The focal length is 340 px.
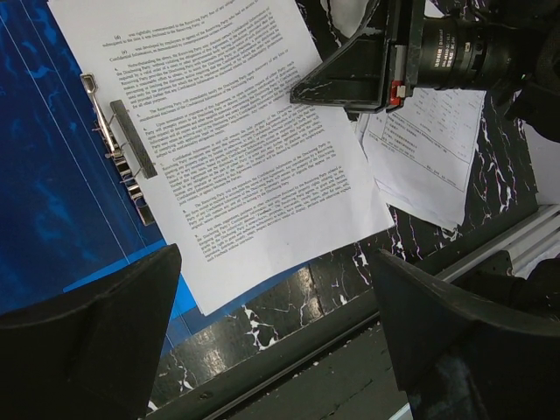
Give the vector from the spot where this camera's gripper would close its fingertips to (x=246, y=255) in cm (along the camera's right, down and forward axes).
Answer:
(-3.3, 2.4, 19.7)

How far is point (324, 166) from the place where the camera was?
0.398m

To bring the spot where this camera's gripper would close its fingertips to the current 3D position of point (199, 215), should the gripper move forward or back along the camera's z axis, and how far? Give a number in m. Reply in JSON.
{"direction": "forward", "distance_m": 0.178}

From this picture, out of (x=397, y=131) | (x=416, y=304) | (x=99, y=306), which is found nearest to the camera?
(x=99, y=306)

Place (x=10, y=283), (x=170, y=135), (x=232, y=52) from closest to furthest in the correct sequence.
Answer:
(x=10, y=283), (x=170, y=135), (x=232, y=52)

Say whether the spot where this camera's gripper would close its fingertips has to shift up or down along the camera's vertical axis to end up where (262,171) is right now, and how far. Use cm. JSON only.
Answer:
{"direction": "up", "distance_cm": 6.4}

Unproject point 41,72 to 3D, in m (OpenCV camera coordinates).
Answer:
(-0.195, -0.115, 0.275)

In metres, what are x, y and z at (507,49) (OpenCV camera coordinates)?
(0.185, -0.134, 0.276)

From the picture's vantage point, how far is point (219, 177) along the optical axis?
338 mm

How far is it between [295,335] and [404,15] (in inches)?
12.74

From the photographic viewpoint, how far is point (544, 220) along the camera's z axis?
2.075 ft

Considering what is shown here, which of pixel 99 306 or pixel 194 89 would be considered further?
pixel 194 89

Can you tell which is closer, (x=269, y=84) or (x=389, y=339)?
(x=389, y=339)

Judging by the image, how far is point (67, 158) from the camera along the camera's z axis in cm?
28.0

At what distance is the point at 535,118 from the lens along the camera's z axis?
0.270 metres

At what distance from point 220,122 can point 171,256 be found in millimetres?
233

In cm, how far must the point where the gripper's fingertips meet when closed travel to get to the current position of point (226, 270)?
19.7

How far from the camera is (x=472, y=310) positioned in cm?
8.2

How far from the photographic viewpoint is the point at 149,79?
0.312 meters

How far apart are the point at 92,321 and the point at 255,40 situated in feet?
1.171

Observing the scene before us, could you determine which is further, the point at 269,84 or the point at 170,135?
the point at 269,84

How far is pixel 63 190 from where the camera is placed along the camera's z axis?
27.7 centimetres

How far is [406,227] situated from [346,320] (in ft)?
0.497

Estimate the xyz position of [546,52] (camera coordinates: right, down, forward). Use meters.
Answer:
(0.201, -0.121, 0.256)

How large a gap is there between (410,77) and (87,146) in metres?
0.275

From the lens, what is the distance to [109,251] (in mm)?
290

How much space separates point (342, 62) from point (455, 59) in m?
0.093
